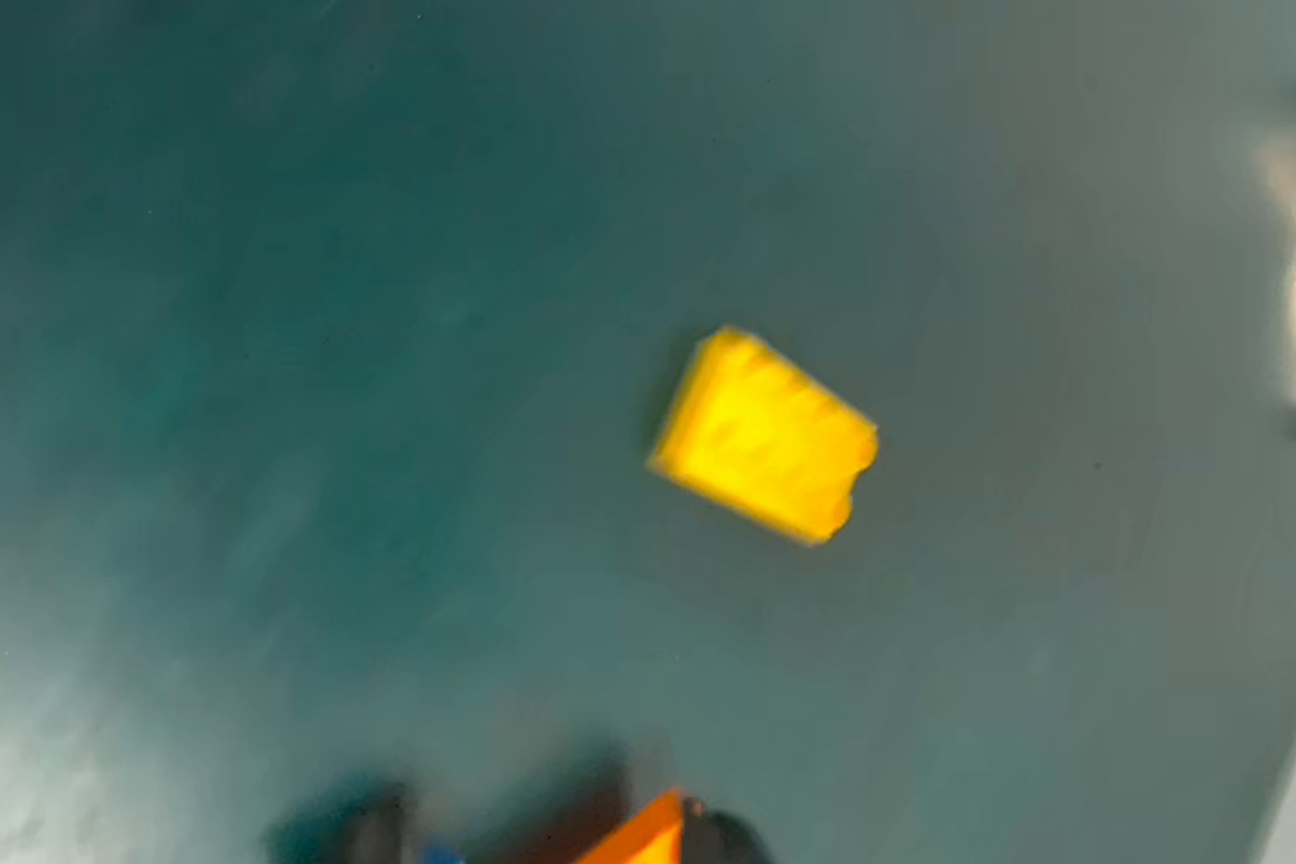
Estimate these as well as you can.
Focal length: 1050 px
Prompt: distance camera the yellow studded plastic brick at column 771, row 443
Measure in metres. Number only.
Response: 0.259

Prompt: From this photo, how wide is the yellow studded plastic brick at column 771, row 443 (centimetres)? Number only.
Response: 3.6

